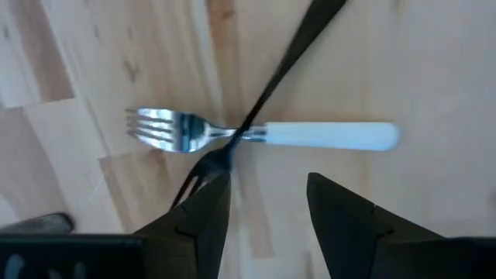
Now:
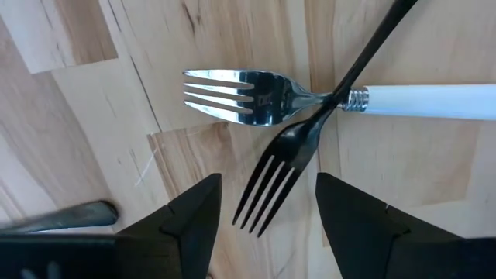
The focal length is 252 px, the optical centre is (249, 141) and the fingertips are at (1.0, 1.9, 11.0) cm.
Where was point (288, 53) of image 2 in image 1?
[207, 97]
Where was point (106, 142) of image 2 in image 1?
[65, 163]
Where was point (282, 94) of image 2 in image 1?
[199, 128]
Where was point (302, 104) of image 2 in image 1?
[215, 136]
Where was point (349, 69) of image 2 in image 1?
[251, 110]
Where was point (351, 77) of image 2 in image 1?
[250, 117]
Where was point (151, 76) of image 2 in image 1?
[101, 112]
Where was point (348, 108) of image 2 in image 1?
[251, 139]
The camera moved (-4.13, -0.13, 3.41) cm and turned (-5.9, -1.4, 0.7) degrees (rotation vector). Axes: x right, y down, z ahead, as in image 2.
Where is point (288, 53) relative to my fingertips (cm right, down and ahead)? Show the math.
In image 1: (207, 97)
Lens distortion: small
With the camera's turn undone = (207, 97) rotated by (5.9, 1.4, -0.7) degrees = (212, 70)
Disparity in x = 212 − 288 = -76 px
Pixels from centre = 212 − 249 = -37 px
Depth = (focal length × move right − pixels from centre × move ahead) ÷ disparity = (252 × (-4.13) − (-37) × 3.41) ÷ (-76) = (-1040.76 − (-126.17)) ÷ (-76) = -914.59 ÷ (-76) = 12.0 cm
Right of the camera = (x − centre x) × depth ÷ focal length = (288 − 249) × 12.0 ÷ 252 = 1.9 cm
Down from the camera = (y − centre y) × depth ÷ focal length = (53 − 141) × 12.0 ÷ 252 = -4.2 cm
Offset = (right, down, depth) − fingertips = (1.9, -4.2, 12.0) − (1.0, 1.9, 11.0) = (0.9, -6.1, 1.0) cm
Would the fingertips close on that exact spot? no
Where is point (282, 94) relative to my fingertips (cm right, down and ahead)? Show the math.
In image 1: (199, 128)
Lens distortion: small
With the camera's turn undone = (199, 128) rotated by (5.9, 1.4, -0.7) degrees = (205, 102)
Disparity in x = 205 − 282 = -77 px
Pixels from centre = 205 − 249 = -44 px
Depth = (focal length × move right − pixels from centre × move ahead) ÷ disparity = (252 × (-4.13) − (-44) × 3.41) ÷ (-77) = (-1040.76 − (-150.04)) ÷ (-77) = -890.72 ÷ (-77) = 11.6 cm
Right of the camera = (x − centre x) × depth ÷ focal length = (282 − 249) × 11.6 ÷ 252 = 1.5 cm
Down from the camera = (y − centre y) × depth ÷ focal length = (94 − 141) × 11.6 ÷ 252 = -2.2 cm
Offset = (right, down, depth) − fingertips = (1.5, -2.2, 11.6) − (1.0, 1.9, 11.0) = (0.5, -4.1, 0.6) cm
Would the fingertips close on that exact spot? no
